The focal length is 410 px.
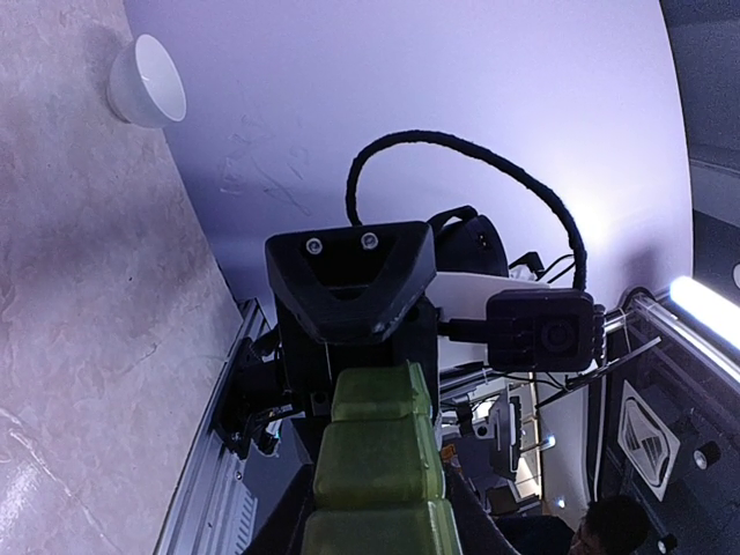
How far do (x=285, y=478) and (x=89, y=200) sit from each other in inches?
17.96

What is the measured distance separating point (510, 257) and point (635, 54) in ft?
1.560

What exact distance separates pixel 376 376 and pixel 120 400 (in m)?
0.283

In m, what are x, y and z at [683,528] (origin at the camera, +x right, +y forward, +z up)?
(2.559, 2.194, -2.053)

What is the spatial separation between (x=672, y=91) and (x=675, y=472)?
3229 mm

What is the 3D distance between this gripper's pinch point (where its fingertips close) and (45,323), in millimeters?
270

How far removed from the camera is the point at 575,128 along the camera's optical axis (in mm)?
629

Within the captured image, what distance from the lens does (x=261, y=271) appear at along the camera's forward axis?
68.5 centimetres

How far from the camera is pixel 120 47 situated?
1.349 feet

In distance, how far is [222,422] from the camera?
432mm

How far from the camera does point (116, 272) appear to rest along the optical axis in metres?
0.332

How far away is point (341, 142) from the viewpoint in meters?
0.617

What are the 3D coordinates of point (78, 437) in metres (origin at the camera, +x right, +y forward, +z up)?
(-0.207, 0.221, -0.113)

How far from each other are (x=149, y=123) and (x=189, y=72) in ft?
0.701

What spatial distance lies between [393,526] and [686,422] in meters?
3.475

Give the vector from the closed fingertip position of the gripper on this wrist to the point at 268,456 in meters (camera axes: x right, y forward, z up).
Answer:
(-0.145, 0.428, -0.198)

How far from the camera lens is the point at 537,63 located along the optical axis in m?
0.582

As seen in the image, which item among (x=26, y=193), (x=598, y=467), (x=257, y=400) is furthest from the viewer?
(x=598, y=467)

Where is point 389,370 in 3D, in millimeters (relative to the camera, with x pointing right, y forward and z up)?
(5, 111, -26)

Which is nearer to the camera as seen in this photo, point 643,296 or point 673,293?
point 673,293

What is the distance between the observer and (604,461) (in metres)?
3.393

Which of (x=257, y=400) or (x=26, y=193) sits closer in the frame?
(x=26, y=193)

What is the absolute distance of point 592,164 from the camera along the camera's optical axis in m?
0.656

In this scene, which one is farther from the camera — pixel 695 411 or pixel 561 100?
pixel 695 411

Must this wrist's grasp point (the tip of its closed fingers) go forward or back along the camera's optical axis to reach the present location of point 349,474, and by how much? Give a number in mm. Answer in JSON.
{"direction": "back", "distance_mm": 20}

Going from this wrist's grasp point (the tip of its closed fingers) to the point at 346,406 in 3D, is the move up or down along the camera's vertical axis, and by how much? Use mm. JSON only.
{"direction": "up", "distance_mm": 20}

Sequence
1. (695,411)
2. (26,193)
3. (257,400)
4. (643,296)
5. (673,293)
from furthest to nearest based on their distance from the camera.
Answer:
1. (695,411)
2. (643,296)
3. (673,293)
4. (257,400)
5. (26,193)
